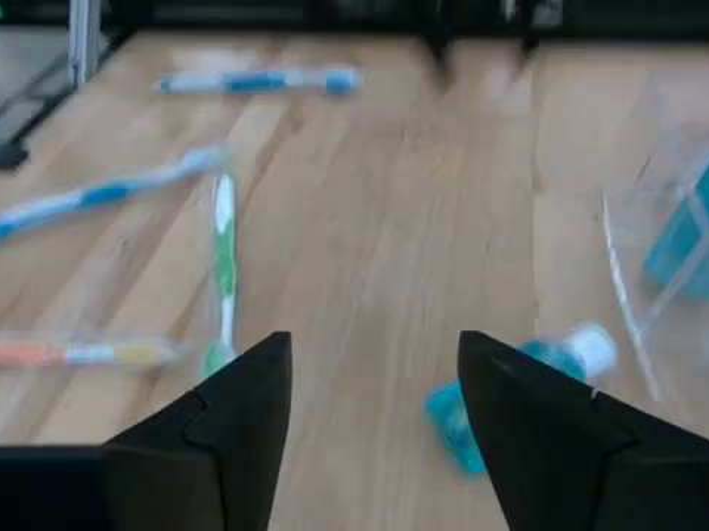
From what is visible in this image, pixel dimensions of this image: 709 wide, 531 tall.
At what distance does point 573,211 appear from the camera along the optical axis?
0.307 m

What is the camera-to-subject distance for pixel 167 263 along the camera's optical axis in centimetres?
29.8

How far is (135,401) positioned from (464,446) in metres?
0.162

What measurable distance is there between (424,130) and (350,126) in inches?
2.30

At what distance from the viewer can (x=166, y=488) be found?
0.043m

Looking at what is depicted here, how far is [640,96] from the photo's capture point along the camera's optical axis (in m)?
0.384

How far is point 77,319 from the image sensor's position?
273 mm

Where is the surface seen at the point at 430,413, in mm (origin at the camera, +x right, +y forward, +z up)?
(33, 212, -66)

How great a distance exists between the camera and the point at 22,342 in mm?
263

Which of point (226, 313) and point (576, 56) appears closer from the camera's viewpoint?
point (226, 313)

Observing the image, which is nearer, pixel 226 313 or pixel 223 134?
pixel 226 313

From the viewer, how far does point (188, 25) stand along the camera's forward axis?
51.0 cm

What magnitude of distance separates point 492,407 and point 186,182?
31.2cm

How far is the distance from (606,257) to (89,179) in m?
0.365

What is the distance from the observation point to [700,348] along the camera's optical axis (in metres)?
0.240

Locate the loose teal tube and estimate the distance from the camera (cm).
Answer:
(452,427), 20.6 cm

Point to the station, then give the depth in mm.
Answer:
[702, 280], 254 mm

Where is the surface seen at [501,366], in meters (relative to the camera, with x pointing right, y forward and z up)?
(0.026, 0.086, -0.018)

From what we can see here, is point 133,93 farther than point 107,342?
Yes
